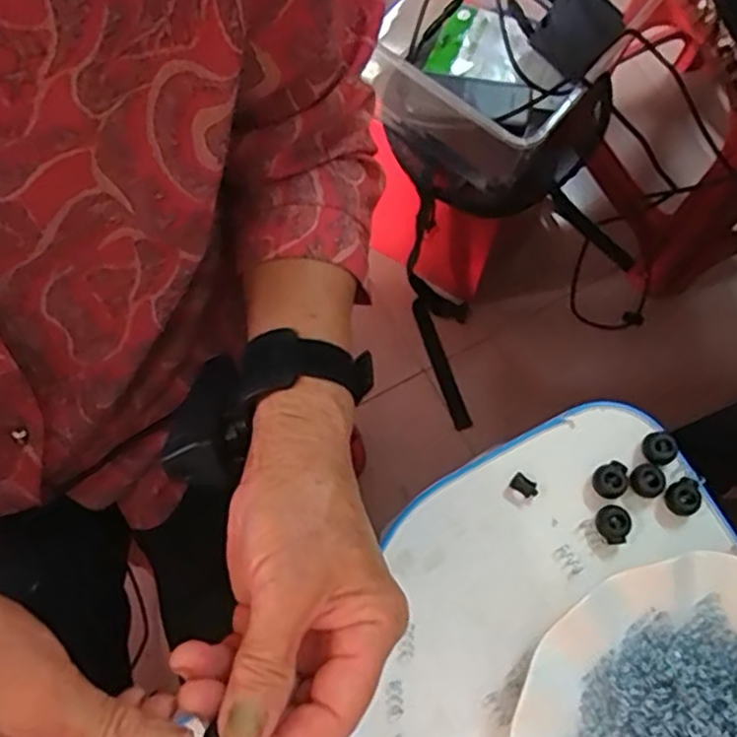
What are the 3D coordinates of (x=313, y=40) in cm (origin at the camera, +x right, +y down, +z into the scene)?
(-2.4, -14.2, 30.2)

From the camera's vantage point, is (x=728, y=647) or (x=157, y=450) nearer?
(x=728, y=647)

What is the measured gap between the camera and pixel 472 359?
110.2cm

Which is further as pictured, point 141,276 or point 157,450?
point 157,450

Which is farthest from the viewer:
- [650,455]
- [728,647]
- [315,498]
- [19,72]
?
[650,455]

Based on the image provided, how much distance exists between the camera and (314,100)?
0.348 m

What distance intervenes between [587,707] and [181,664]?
7.79 inches

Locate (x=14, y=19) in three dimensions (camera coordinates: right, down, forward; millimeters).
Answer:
(-109, -108, 215)

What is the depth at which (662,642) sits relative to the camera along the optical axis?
339 millimetres

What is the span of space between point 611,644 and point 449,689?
0.273 ft

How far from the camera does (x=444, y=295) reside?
1103mm

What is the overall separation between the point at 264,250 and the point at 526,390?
0.806m

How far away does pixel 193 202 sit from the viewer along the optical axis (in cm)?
31.3

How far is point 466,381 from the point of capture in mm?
1085

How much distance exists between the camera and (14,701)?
0.230 m

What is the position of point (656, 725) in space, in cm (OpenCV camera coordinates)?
(13.4, 16.7, 32.5)

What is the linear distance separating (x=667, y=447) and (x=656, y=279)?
0.755 m

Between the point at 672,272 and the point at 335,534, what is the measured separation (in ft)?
2.984

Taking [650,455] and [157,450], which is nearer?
[650,455]

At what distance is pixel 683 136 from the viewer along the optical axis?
1217 millimetres

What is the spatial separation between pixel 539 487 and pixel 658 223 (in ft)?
2.536

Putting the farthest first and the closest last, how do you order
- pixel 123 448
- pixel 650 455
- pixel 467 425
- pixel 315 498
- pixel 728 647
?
pixel 467 425
pixel 123 448
pixel 650 455
pixel 728 647
pixel 315 498

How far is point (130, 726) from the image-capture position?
248 millimetres
